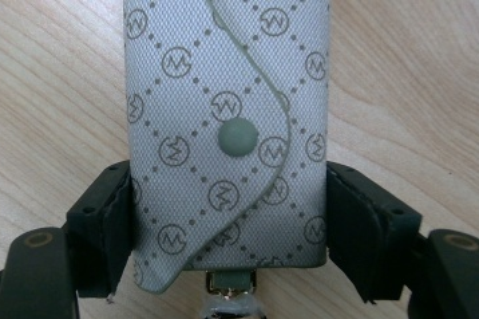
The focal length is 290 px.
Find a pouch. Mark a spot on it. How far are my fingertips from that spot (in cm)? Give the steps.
Where the fingertips would meet: at (224, 177), depth ≈ 11.2 cm
Pouch: at (226, 134), depth ≈ 7.5 cm
Ahead = object depth - fingertip depth = 7.5 - 11.2 = -3.7 cm
Right of the fingertips ≈ -0.2 cm
Down from the fingertips ≈ -1.3 cm
Straight-line distance = sqrt(ahead^2 + right^2 + down^2) = sqrt((-3.7)^2 + (-0.2)^2 + (-1.3)^2) = 3.9 cm
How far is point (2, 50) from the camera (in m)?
0.109
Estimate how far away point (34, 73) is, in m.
0.110
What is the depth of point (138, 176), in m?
0.080
